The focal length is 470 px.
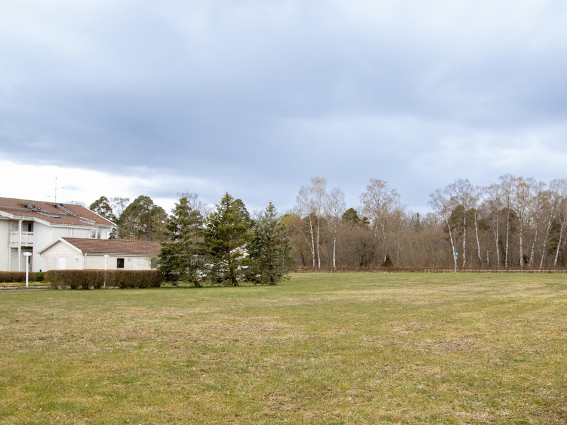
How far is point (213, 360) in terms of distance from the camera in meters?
8.35

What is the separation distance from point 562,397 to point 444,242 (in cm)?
6725

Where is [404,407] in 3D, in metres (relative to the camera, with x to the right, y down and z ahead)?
(1.47, 2.37, 5.56)

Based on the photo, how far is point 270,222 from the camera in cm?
3569

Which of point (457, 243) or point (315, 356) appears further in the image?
point (457, 243)

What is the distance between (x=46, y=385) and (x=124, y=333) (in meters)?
4.60

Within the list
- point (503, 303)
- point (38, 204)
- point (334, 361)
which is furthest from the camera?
point (38, 204)

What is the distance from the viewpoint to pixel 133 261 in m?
40.7

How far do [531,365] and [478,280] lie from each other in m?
31.8

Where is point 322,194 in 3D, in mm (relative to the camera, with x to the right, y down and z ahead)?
(6065, -2683, 71187)

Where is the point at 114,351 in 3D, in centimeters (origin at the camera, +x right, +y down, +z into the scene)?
(-320, 265, 917)

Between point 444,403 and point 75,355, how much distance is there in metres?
6.56

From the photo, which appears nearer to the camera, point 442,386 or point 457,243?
point 442,386

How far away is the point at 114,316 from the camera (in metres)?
14.8

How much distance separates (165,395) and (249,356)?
2.57 metres

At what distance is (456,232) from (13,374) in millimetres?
66291

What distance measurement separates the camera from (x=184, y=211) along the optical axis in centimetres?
3387

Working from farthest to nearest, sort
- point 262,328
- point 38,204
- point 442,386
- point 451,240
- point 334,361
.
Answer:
point 451,240, point 38,204, point 262,328, point 334,361, point 442,386

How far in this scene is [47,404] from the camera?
5967 mm

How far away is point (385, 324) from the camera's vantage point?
12.4 metres

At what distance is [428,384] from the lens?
658cm

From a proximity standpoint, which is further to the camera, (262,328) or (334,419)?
(262,328)

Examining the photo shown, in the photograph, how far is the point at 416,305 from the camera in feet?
57.4
